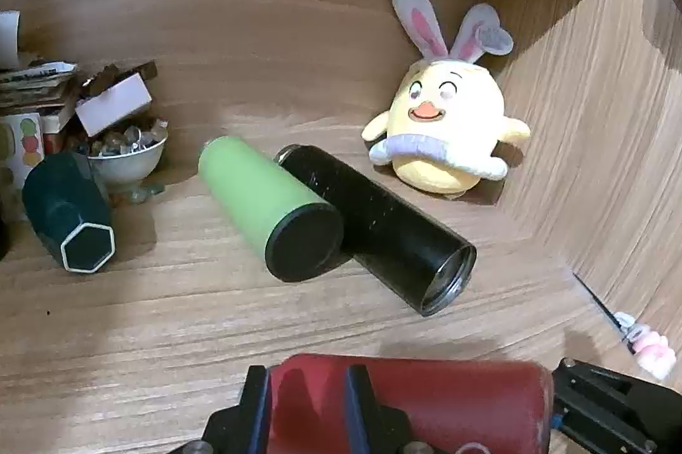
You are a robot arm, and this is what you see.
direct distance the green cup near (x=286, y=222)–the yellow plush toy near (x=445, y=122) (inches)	10
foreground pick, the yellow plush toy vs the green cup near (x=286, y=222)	green cup
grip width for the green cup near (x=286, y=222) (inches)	2
